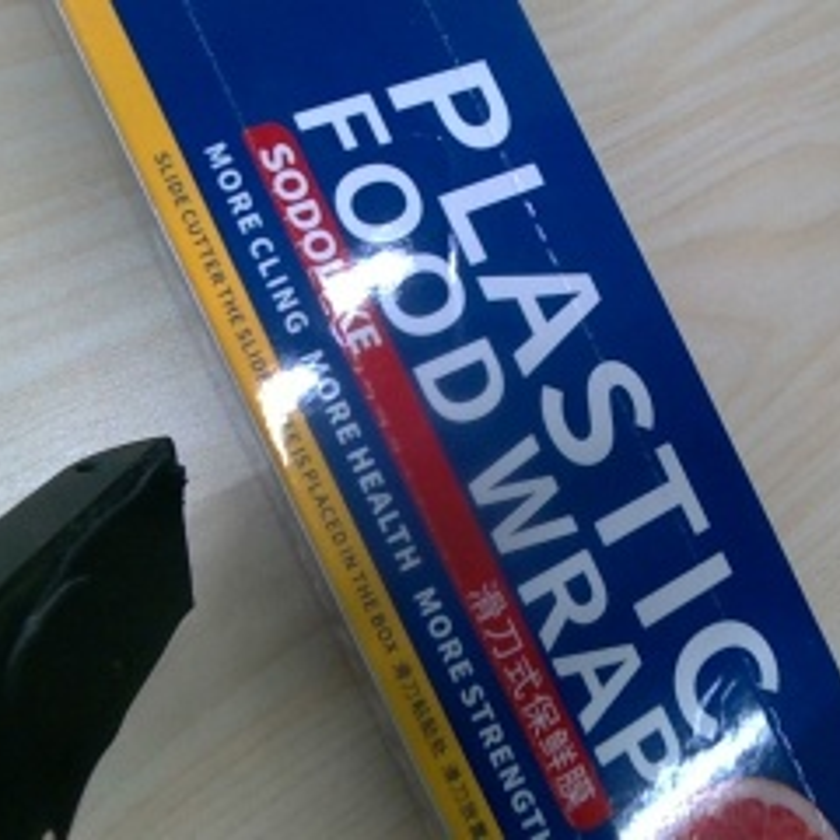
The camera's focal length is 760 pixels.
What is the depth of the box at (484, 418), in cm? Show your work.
Actual span ≈ 4.9 cm
Edge pixels: (298, 506), (675, 329)
Apparent span = √((675 − 298)² + (506 − 329)²) = 416 px
Depth = focal length × actual span ÷ apparent span = 760 × 4.9 ÷ 416 = 9.0 cm
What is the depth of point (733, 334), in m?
0.155
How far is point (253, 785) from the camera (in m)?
0.123
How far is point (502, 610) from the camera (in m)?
0.083
